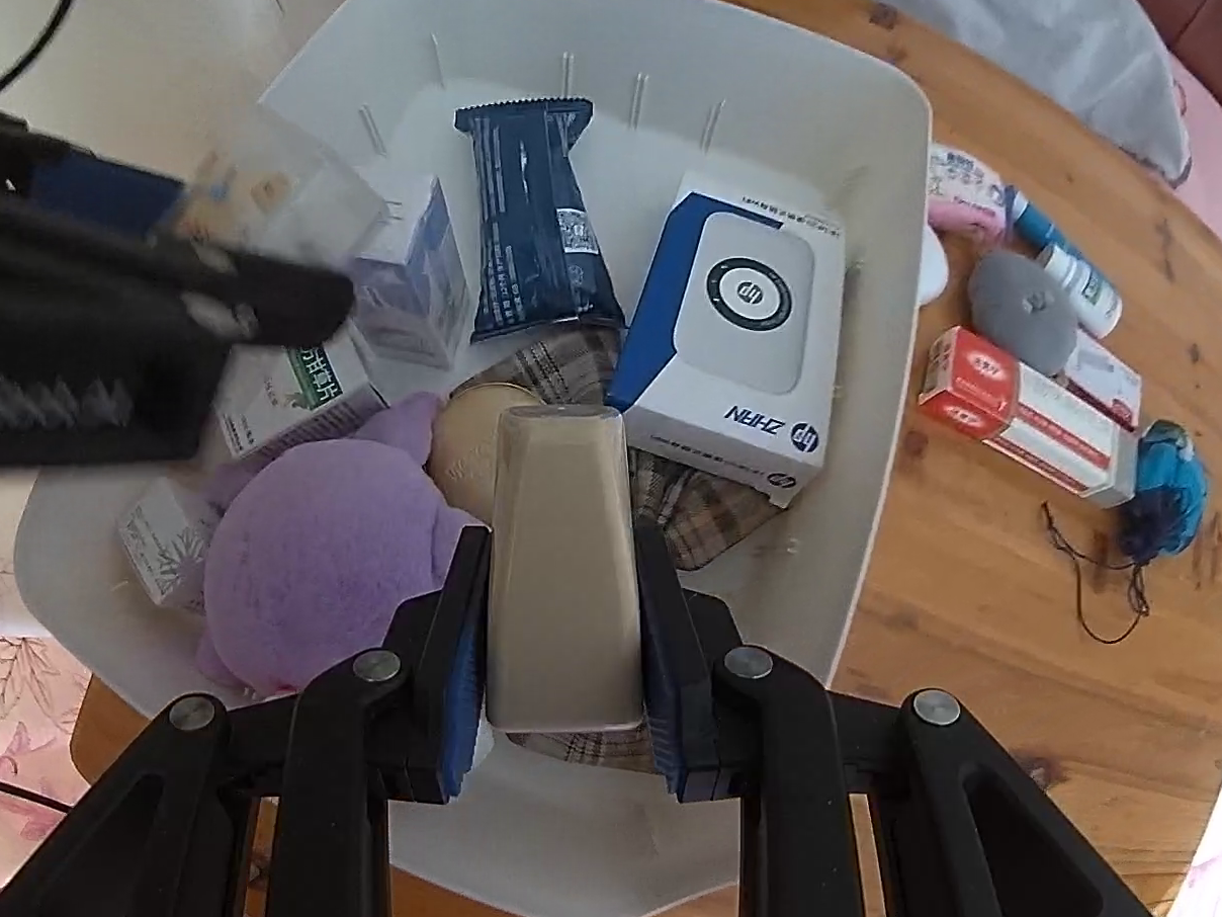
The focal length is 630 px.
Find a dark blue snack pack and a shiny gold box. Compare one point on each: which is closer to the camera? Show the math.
Dark blue snack pack: at (536, 227), depth: about 24.5 cm
Shiny gold box: at (563, 561), depth: about 9.7 cm
Comparison: 9.7 < 24.5
Closer: shiny gold box
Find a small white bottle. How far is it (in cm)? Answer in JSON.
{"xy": [1082, 282], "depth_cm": 24.2}
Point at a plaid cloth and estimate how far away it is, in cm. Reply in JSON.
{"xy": [698, 500], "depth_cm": 21.4}
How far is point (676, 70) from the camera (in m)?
0.244
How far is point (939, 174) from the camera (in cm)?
26.4
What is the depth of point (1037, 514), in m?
0.229
